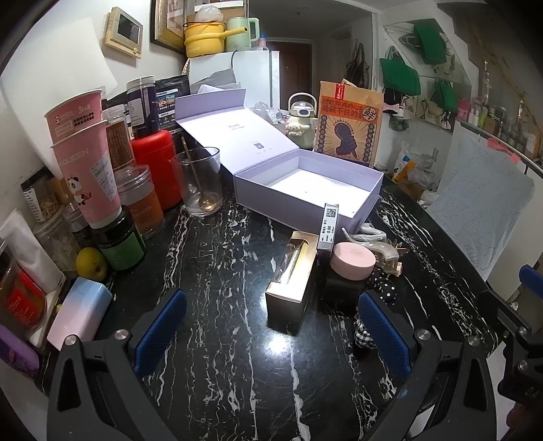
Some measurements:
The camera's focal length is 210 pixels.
### to bring the red canister at 154,166 to the gold box at 291,277, closer to camera or farther from camera?
Closer.

### Is the 6.8 cm finger gap wide enough to fit the gold box at 291,277? (yes/no)
Yes.

### Thinking about the gold box at 291,277, would the brown paper bag at 349,125 need to go farther away from the camera or closer to the camera to end up in the same spot?
Closer.

### If the brown paper bag at 349,125 were picked up and set down at the spoon at 208,202, which way would it have moved across the image: left or right?
Left.

### The pink round case at 353,261 stays put while the red canister at 154,166 is moved to it. Is that move closer to the camera or farther from the camera?
Closer.

### Relative to the brown paper bag at 349,125, is the spoon at 208,202 up or down in the image?
Down.

